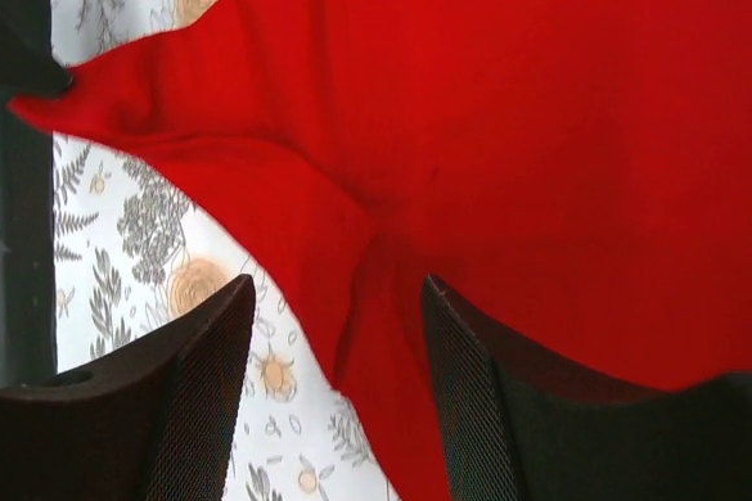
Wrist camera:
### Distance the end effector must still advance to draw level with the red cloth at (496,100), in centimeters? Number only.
7.1

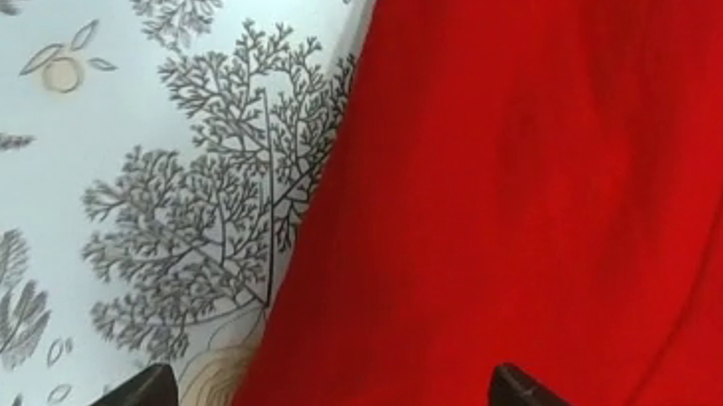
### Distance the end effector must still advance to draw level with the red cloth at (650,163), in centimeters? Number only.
6.0

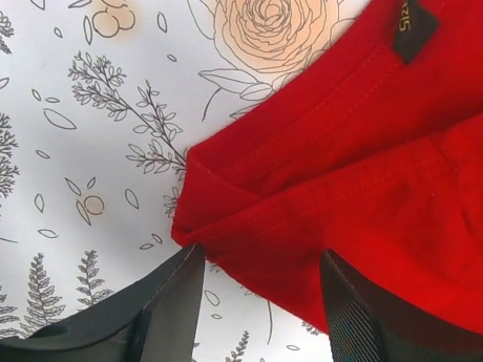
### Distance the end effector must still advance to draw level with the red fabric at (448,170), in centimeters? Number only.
2.4

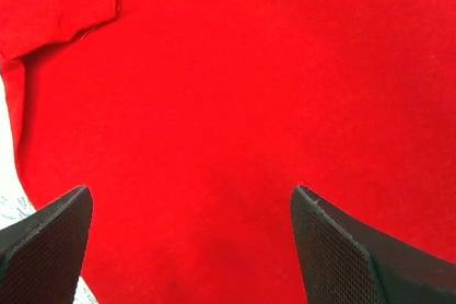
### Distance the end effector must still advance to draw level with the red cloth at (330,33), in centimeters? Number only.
11.7

